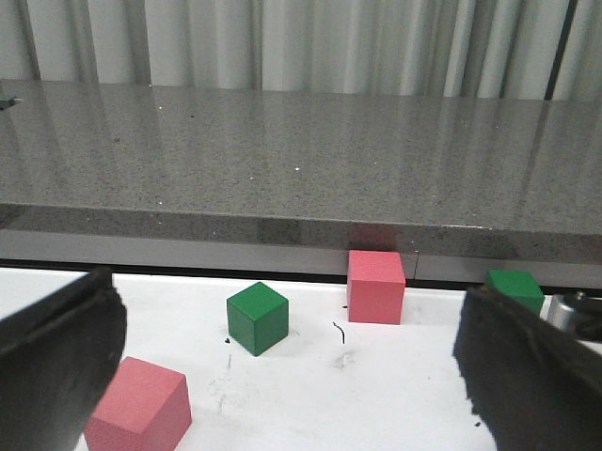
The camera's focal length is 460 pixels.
Prompt: How far back from the lens is pixel (x=355, y=227)? Give it in centimeters.
Response: Close to 55.2 centimetres.

Prompt: How far back from the lens is pixel (x=283, y=277)? Give it in centimeters.
Response: Close to 60.3 centimetres.

Prompt: How far back from the lens is pixel (x=335, y=419)? Give it in centimeters.
Response: Close to 41.6 centimetres.

Prompt: How far back from the lens is pixel (x=463, y=219)? Give it in centimeters.
Response: Close to 55.5 centimetres.

Prompt: How far back from the lens is pixel (x=562, y=283)? Give it in centimeters.
Response: Close to 57.6 centimetres.

Prompt: How far back from the lens is pixel (x=417, y=32)? Give it in centimeters.
Response: Close to 103.6 centimetres.

